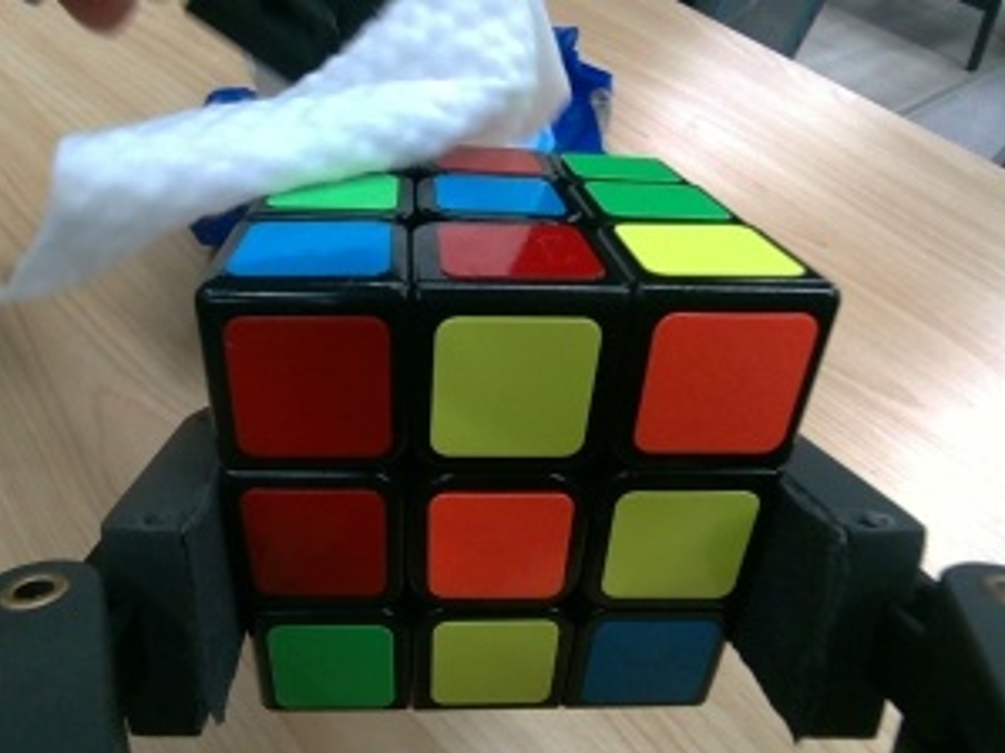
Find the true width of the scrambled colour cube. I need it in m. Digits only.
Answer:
0.058
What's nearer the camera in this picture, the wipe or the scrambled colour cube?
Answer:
scrambled colour cube
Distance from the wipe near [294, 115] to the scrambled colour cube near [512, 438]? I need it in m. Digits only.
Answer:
0.067
